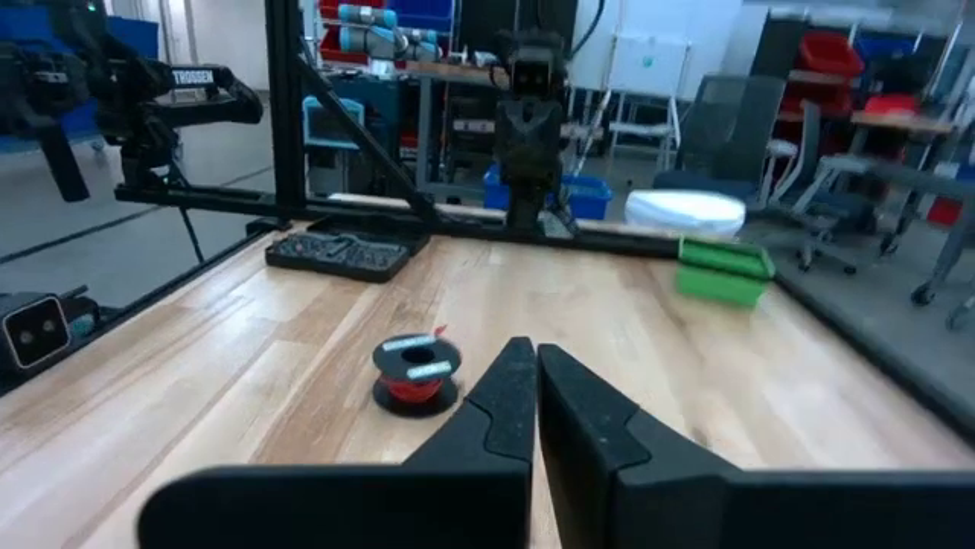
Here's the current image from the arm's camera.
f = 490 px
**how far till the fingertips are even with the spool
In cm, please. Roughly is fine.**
About 24cm

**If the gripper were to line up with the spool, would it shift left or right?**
Left

